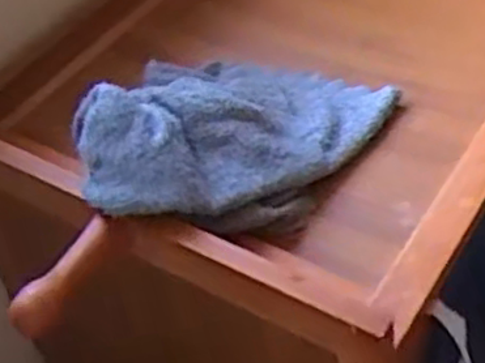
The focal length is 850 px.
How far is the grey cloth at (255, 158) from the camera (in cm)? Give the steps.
Endpoints: (76, 107), (363, 148)
Physical size ≈ 15.2 cm
Apparent size = √((363 − 76)² + (148 − 107)²) = 290 px
Depth = focal length × physical size / apparent size = 850 × 15.2 / 290 = 44.6 cm
